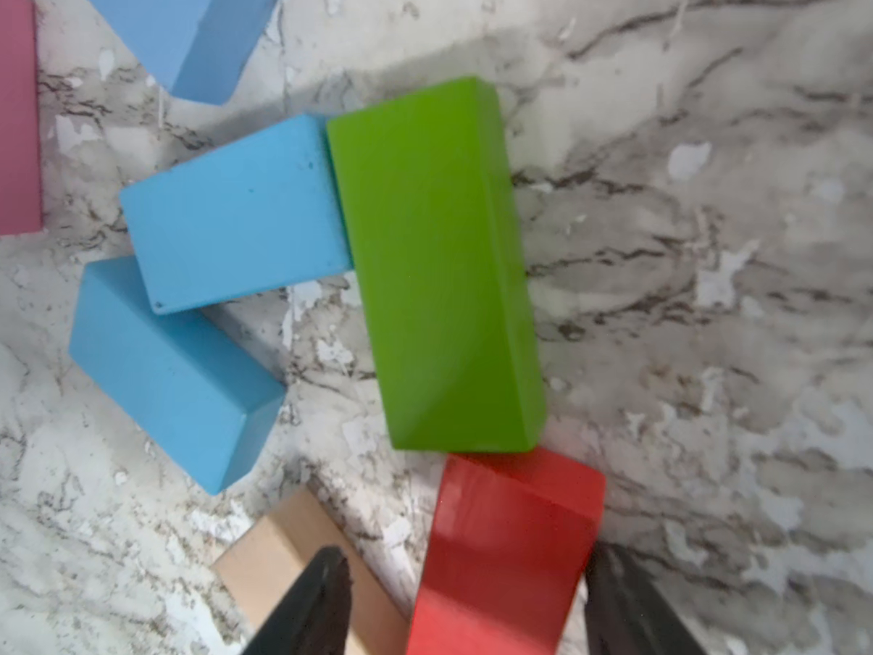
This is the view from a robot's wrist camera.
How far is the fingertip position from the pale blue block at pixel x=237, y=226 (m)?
0.080
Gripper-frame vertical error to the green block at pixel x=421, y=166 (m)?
0.070 up
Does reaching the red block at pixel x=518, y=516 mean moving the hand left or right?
right
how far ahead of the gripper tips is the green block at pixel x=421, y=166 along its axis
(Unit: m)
0.021
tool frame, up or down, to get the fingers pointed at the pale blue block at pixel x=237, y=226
up
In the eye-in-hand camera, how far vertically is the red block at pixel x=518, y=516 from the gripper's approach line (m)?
0.015 up
